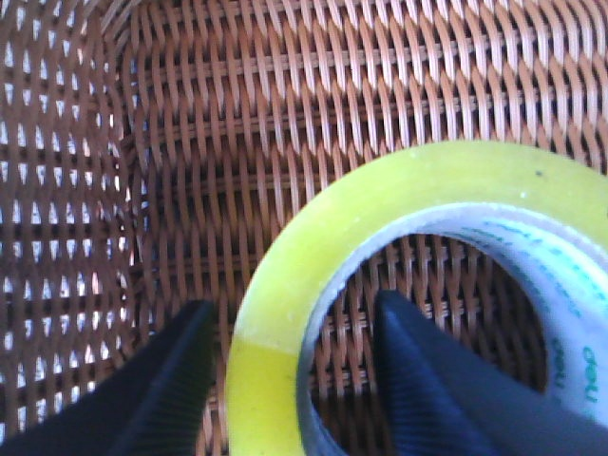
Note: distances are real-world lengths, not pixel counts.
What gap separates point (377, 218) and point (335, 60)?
0.084 metres

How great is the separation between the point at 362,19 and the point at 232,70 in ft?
0.168

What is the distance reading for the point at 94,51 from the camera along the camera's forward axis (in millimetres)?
164

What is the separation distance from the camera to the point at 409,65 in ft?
0.557

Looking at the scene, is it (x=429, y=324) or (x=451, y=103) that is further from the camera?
(x=451, y=103)

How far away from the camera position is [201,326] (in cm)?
9.6

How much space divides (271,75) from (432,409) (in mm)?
130

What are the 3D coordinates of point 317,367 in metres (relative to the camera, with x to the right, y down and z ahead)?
(0.004, 0.053, 0.156)

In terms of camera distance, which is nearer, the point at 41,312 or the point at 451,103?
the point at 41,312

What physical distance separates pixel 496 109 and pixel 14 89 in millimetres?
153

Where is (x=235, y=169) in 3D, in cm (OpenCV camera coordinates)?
(-2.5, -1.4, 16.8)

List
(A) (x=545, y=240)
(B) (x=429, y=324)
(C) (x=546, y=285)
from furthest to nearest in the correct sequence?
(C) (x=546, y=285) → (A) (x=545, y=240) → (B) (x=429, y=324)

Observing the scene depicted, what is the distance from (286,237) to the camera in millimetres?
108

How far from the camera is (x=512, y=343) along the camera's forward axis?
0.507ft

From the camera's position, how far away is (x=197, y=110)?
0.167 metres

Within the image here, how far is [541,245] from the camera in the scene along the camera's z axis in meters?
0.119

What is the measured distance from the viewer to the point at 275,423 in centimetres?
10.2

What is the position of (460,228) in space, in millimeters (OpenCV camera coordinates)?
(44, 6, 132)

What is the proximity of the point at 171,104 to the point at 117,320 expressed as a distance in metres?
0.077

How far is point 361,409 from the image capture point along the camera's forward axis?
15.4cm

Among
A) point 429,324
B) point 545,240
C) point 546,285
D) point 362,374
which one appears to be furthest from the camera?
point 362,374

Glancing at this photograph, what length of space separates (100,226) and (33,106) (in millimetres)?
41

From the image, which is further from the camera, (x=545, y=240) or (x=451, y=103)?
(x=451, y=103)
